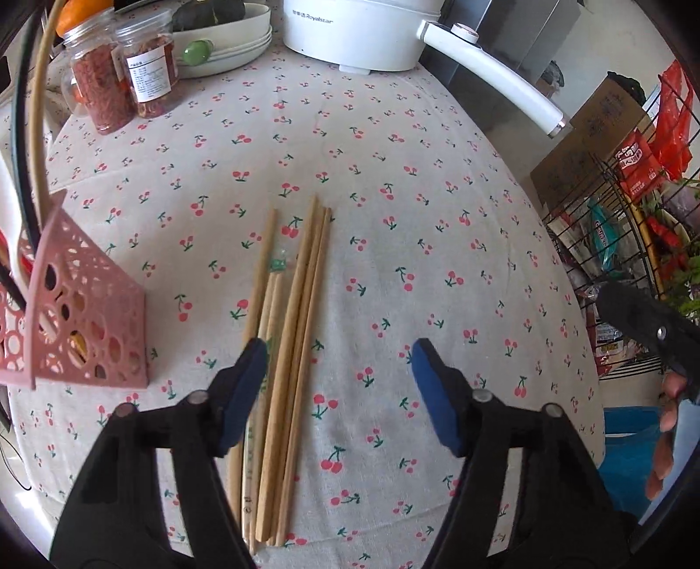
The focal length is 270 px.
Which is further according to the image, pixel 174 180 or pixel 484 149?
pixel 484 149

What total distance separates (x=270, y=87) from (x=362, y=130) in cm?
12.4

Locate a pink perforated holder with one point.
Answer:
(83, 324)

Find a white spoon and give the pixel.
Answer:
[11,228]

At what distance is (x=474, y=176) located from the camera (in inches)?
9.70

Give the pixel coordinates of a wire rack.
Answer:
(621,244)

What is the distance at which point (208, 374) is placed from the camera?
5.39 inches

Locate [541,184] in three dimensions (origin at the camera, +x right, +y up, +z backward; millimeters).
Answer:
(773, 346, -766)

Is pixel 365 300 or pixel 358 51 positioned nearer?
pixel 365 300

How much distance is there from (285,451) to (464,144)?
343 mm

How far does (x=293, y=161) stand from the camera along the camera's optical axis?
0.21 m

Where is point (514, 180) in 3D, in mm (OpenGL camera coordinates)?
(216, 116, -265)

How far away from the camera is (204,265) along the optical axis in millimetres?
162

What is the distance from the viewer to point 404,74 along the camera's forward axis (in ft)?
1.03

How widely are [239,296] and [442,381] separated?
0.13 metres

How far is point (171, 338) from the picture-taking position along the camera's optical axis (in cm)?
14.0

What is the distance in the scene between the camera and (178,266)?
0.518ft

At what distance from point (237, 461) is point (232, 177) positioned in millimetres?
198

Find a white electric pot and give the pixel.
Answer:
(350, 31)

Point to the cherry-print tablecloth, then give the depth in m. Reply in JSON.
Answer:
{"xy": [437, 228], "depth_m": 0.208}

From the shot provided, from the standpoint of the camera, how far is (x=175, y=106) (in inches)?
8.33
